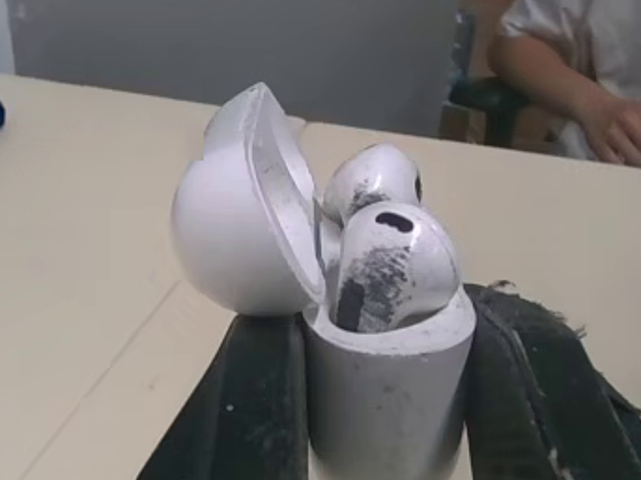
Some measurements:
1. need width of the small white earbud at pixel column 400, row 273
1.3 centimetres.
